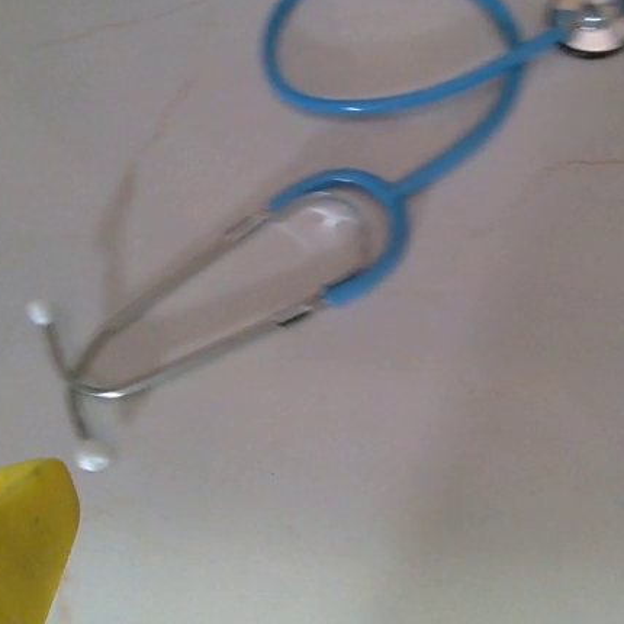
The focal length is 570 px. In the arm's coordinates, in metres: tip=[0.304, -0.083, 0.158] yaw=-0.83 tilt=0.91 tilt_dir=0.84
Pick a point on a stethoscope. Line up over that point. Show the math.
Stethoscope: at (364, 187)
Where the gripper would land: (404, 523)
Offset right in the image: about -0.012 m
Offset up in the image: about 0.151 m
Image right, in the arm's axes = (cos(yaw), sin(yaw)) = (cos(-0.83), sin(-0.83)) = (0.675, -0.738)
Image up, in the arm's axes = (-sin(yaw), cos(yaw)) = (0.738, 0.675)
Move = offset right * image right + offset up * image up = -0.012 * (0.675, -0.738) + 0.151 * (0.738, 0.675) = (0.103, 0.111) m
New position = tip + move = (0.304, -0.083) + (0.103, 0.111) = (0.407, 0.028) m
Distance to move = sqrt(0.103^2 + 0.111^2) = 0.151 m
Lined up already (within 0.02 m)? 0.151 >= 0.02, so no
